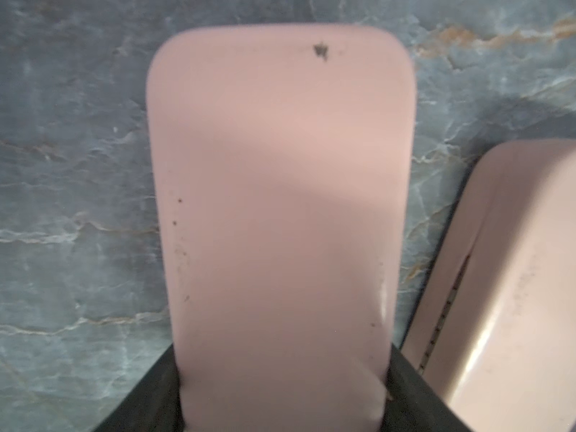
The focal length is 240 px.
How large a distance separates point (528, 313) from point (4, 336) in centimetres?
20.5

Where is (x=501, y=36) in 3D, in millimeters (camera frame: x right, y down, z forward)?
(78, -62, 94)

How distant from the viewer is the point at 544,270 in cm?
8.6

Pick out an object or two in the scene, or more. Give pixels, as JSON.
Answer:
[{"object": "small pink glasses case", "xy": [280, 187]}]

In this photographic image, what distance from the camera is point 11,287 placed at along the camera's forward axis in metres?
0.091

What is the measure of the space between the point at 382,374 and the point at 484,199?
2.88 inches

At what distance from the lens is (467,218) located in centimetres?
10.4

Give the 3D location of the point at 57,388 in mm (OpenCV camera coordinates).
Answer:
(-107, 74, 106)

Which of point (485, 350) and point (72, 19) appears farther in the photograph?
point (485, 350)

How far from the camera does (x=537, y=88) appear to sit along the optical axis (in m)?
0.101

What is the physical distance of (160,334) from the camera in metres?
0.106

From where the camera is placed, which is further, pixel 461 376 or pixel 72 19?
pixel 461 376

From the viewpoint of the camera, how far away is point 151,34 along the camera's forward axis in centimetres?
7.6

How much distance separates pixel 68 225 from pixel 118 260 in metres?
0.022

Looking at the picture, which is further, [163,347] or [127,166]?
[163,347]

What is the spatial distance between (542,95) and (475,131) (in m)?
0.029

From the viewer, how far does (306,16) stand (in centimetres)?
8.2

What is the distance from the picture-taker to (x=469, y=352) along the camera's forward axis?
0.096 meters
